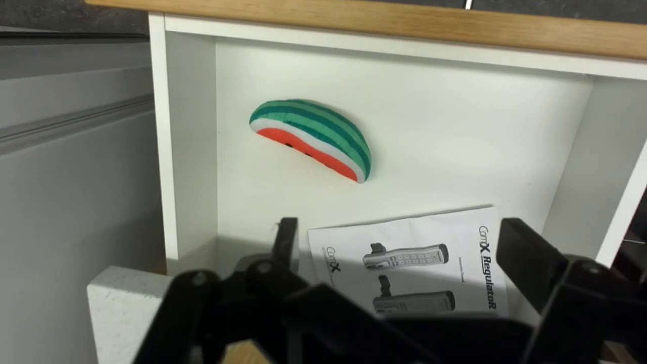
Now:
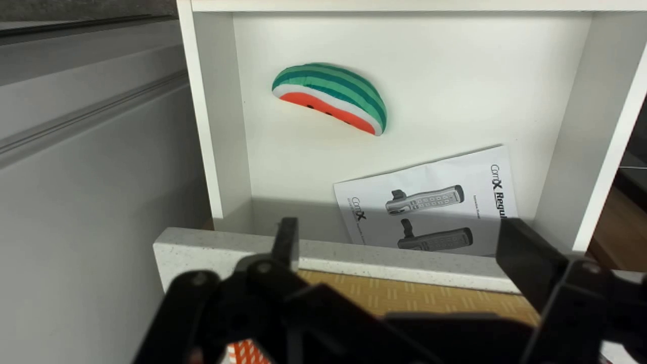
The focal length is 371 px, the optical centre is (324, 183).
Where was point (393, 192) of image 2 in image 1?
[372, 245]
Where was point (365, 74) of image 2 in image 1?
[352, 116]
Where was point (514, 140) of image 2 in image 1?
[506, 202]
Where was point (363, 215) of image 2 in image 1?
[337, 267]
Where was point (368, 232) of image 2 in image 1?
[341, 286]
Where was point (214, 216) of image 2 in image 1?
[168, 256]
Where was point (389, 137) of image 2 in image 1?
[372, 185]
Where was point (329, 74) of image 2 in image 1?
[313, 113]
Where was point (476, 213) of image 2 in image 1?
[460, 276]
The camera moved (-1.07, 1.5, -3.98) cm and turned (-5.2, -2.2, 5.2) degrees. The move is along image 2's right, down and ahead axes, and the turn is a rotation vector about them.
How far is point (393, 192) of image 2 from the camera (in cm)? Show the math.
In image 1: (372, 245)
Lens distortion: small
Without the rotation = (372, 245) rotated by (5.2, 2.2, -5.2) degrees = (390, 206)
Parallax in y = 206 - 192 = 14 px
Pixels from centre = 206 - 183 = 23 px
Depth = (focal length * move down - pixels from centre * move ahead) / parallax = (371 * 1.5 - 23 * (-3.98)) / 14 = (556.5 - (-91.54)) / 14 = 648.04 / 14 = 46.3 cm
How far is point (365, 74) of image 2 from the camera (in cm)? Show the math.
In image 1: (352, 116)
Lens distortion: small
Without the rotation = (352, 116) rotated by (5.2, 2.2, -5.2) degrees = (359, 77)
Parallax in x = 359 - 365 = -6 px, too small to triangulate
Depth ~ 41.4 cm
